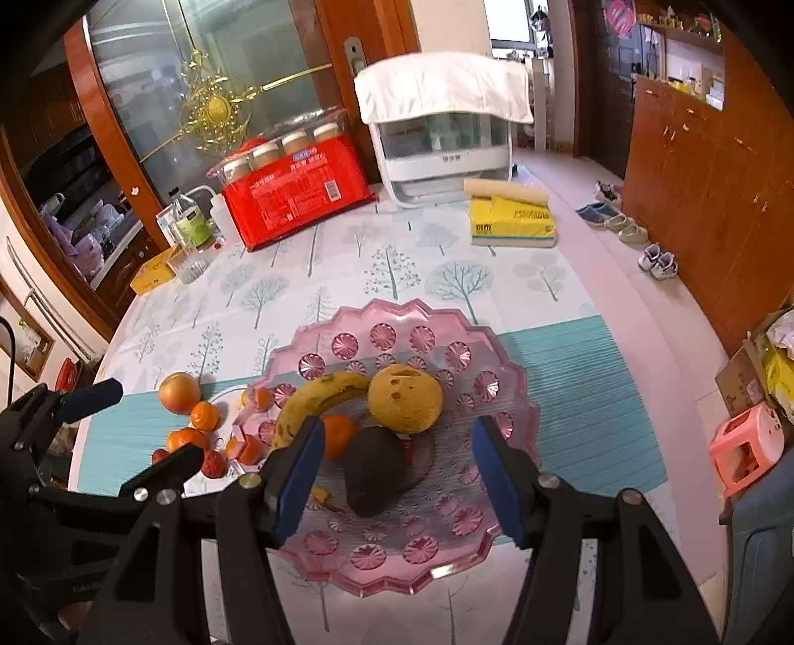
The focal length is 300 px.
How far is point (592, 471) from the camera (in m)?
0.23
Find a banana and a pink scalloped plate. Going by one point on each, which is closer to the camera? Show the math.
Banana: at (315, 397), depth: about 28.4 cm
Pink scalloped plate: at (439, 529), depth: about 20.9 cm
Comparison: 20.9 < 28.4
Closer: pink scalloped plate
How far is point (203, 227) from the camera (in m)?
0.63
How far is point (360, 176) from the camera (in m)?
0.56
